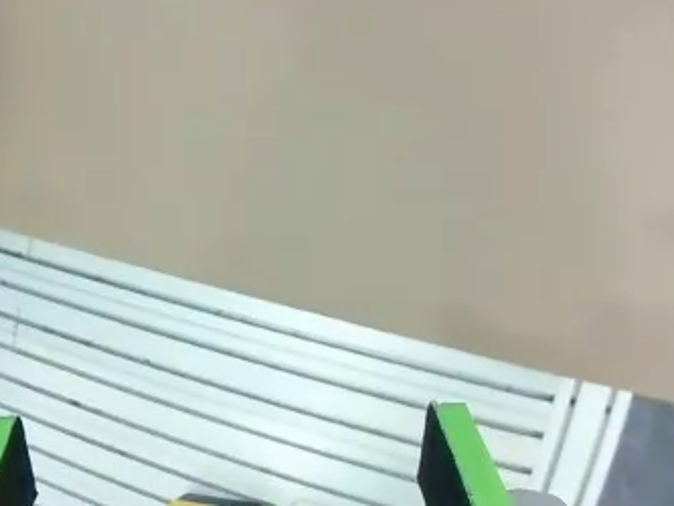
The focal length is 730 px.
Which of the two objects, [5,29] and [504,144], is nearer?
[504,144]

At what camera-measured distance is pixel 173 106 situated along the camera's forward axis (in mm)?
450

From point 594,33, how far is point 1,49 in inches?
15.63

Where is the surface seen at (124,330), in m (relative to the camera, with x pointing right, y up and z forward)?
(-0.183, -0.069, 0.621)

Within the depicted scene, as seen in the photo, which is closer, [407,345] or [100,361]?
[407,345]

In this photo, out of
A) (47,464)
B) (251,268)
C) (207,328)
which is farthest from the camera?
(47,464)

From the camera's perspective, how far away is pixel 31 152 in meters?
0.47

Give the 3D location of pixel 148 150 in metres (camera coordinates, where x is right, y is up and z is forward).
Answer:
(-0.119, 0.065, 0.456)

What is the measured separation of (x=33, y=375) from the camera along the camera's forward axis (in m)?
0.65

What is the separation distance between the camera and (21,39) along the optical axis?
470 mm

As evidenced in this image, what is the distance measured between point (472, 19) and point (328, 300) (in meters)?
0.18

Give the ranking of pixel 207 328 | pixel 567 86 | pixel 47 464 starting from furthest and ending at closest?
pixel 47 464
pixel 207 328
pixel 567 86

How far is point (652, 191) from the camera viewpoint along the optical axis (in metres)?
0.40

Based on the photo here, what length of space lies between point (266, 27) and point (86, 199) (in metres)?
0.17

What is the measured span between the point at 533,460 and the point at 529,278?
0.686 feet

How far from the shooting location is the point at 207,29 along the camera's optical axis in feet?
1.45

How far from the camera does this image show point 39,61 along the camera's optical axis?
18.43 inches

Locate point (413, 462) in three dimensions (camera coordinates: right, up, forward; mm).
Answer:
(65, -167, 574)

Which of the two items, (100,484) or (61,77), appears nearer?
(61,77)

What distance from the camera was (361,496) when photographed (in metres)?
0.58

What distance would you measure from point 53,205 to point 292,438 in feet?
0.89

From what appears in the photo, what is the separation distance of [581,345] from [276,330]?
0.867 feet

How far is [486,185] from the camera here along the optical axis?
41.5cm
